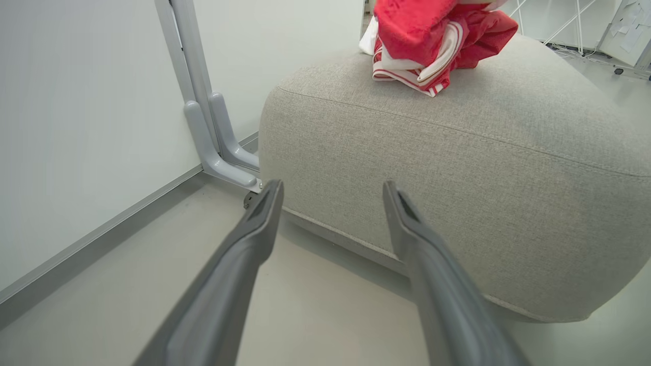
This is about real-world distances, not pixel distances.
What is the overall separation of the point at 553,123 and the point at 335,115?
0.788ft

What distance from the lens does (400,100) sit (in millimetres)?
306

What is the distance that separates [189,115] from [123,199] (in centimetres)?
20.8

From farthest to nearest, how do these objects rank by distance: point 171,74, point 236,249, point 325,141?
point 171,74 > point 325,141 > point 236,249

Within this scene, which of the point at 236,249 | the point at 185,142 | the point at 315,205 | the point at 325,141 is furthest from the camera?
the point at 185,142

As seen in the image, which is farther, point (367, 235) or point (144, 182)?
point (144, 182)

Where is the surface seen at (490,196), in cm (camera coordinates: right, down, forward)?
(17.4, 2.2, 26.3)

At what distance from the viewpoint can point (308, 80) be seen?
1.194 ft

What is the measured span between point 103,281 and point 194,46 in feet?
1.570

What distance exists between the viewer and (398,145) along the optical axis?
293mm

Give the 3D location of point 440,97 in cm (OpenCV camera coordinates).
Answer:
(13.8, -9.4, 29.9)

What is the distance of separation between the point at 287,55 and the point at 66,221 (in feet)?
2.139

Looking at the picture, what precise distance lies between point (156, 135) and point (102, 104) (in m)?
0.108

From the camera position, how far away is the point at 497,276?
0.966 feet

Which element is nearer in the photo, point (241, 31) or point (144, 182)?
point (144, 182)

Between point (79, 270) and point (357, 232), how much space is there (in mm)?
518

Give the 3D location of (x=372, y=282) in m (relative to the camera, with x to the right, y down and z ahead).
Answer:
(0.085, 0.193, 0.452)

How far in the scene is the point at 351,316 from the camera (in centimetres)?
40.3

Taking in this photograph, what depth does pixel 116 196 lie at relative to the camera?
1.487ft

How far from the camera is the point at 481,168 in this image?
262 millimetres

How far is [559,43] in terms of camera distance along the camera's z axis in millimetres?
2359

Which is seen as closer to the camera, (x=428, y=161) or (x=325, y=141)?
(x=428, y=161)

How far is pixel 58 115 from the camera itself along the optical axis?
0.342 metres
